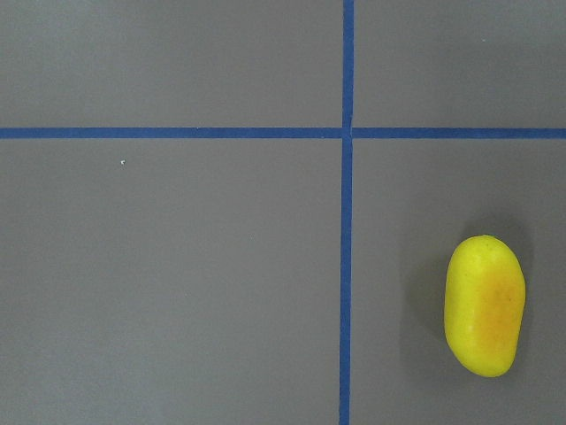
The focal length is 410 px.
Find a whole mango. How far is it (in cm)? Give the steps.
Pixel: (484, 305)
Endpoints: (480, 374), (489, 235)
Apparent size = sqrt((489 - 480)^2 + (374 - 235)^2) = 139 px
True size: about 11.6 cm
Depth = focal length * true size / apparent size = 410 * 11.6 / 139 = 34.2 cm
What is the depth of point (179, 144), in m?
0.37
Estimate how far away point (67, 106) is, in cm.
37.0
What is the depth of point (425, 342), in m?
0.39
